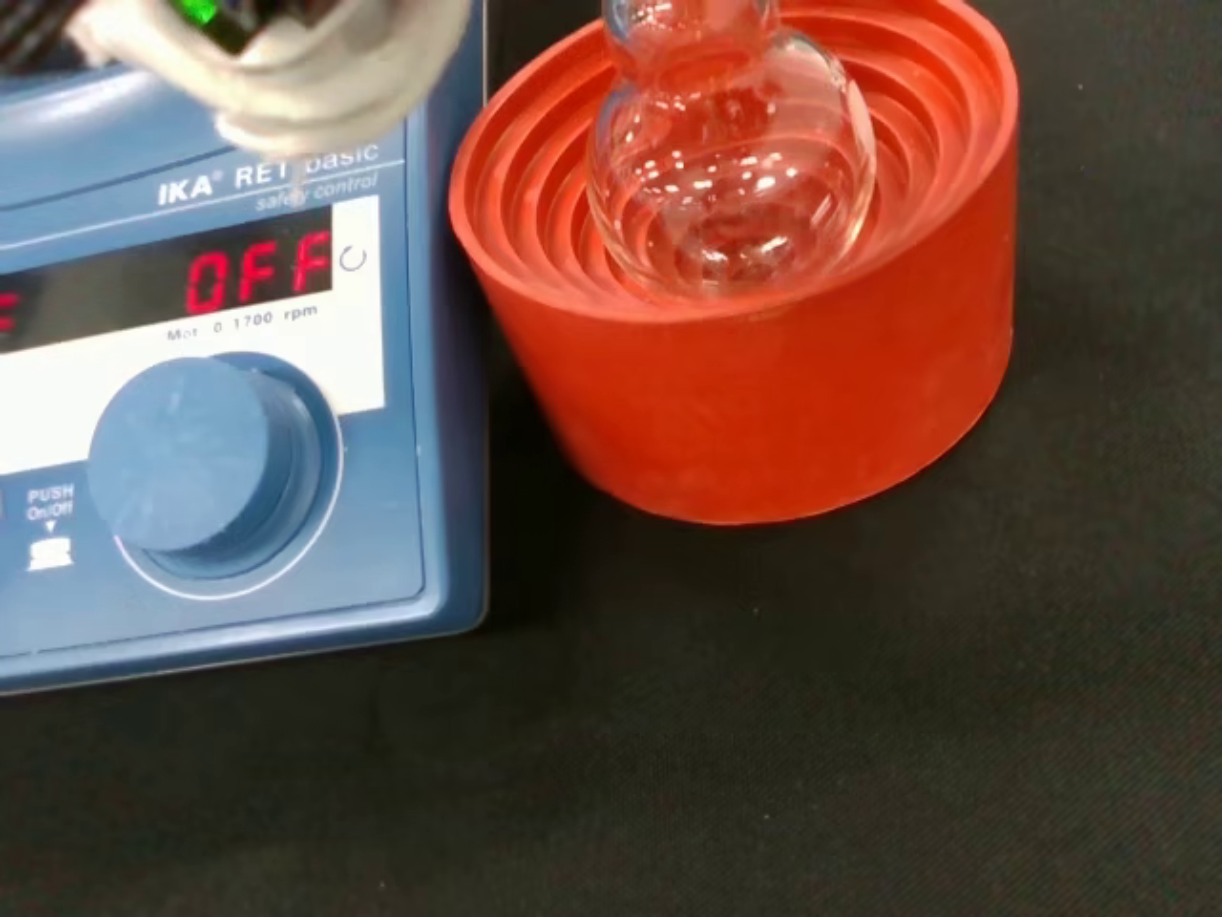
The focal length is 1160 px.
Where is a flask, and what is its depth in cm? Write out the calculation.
Pixel: (732, 153)
Edges: (589, 149), (873, 149)
Size in the image = 873 − 589 = 284 px
Physical size ≈ 4.7 cm
Depth = focal length × physical size / size in the image = 1160 × 4.7 / 284 = 19.2 cm
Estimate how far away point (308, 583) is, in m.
0.182
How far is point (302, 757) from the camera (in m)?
0.197
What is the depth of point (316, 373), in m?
0.190
